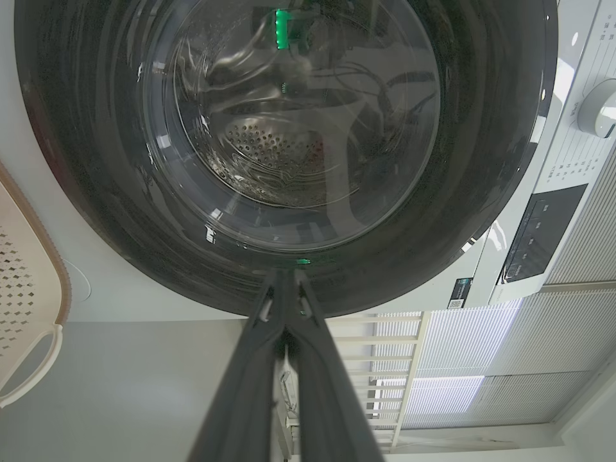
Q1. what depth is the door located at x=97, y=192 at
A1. ~35.9 cm

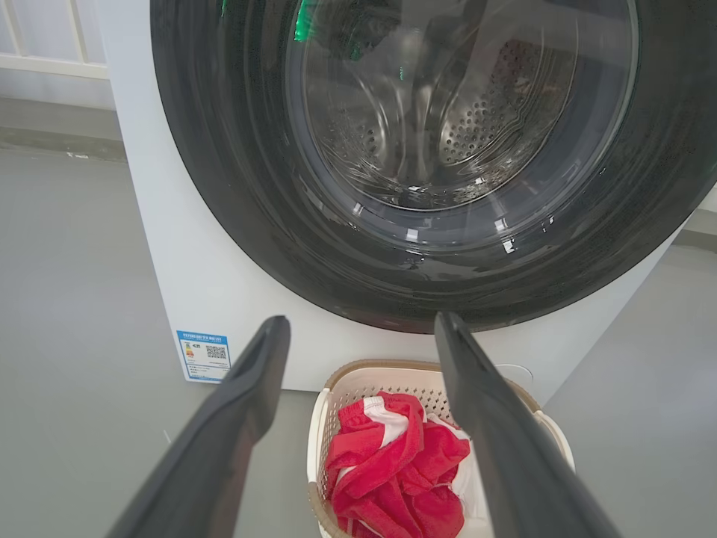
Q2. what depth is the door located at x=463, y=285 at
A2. ~43.9 cm

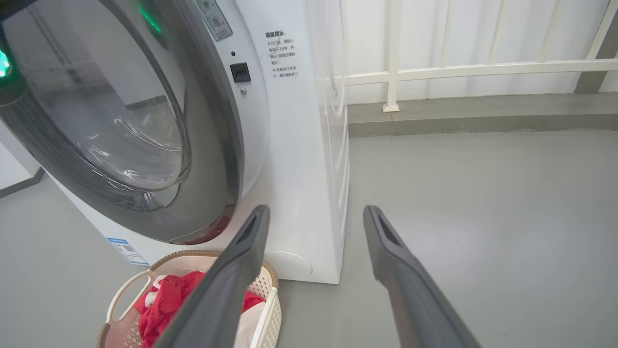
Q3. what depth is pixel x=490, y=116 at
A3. ~97.2 cm

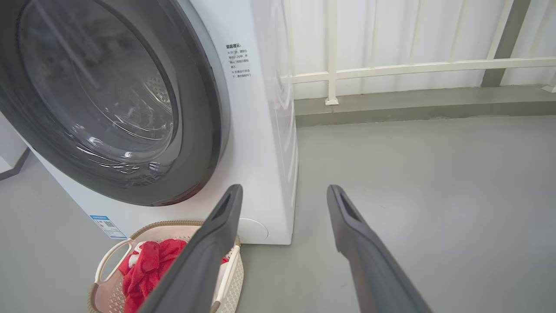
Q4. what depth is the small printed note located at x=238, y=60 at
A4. ~33.2 cm

